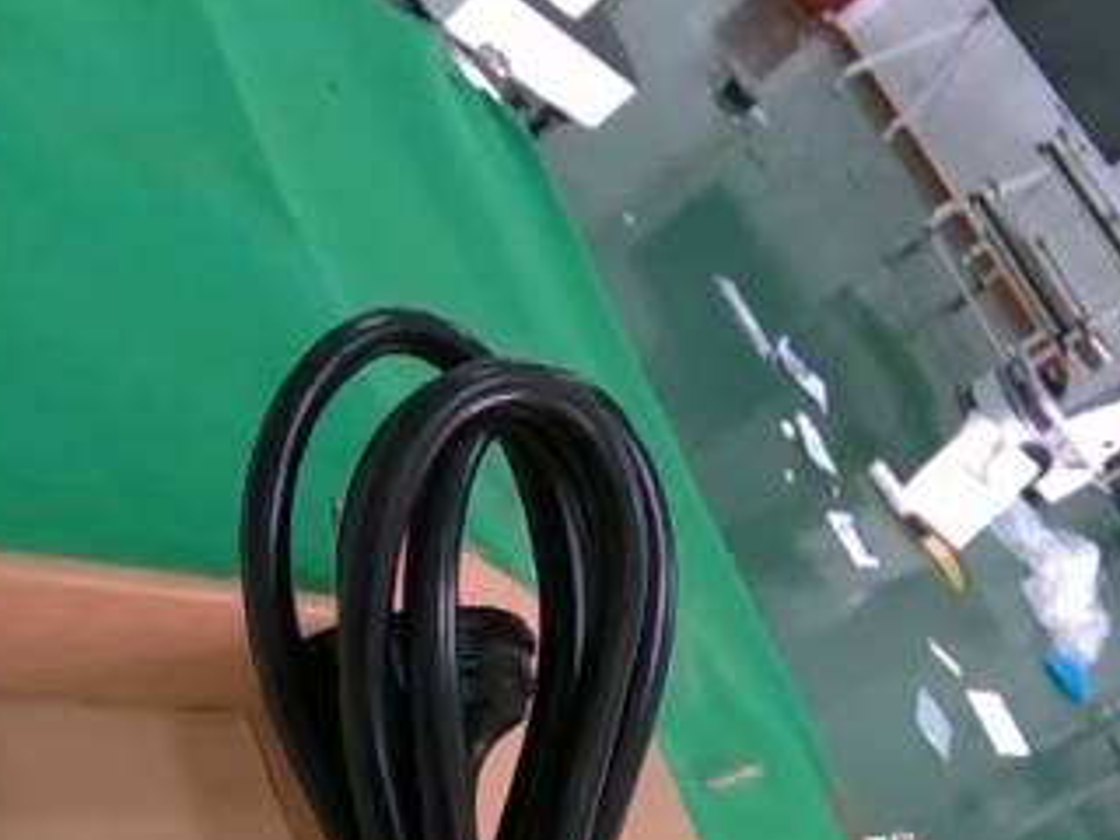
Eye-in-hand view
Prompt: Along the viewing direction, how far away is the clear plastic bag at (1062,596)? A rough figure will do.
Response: Approximately 430 cm.

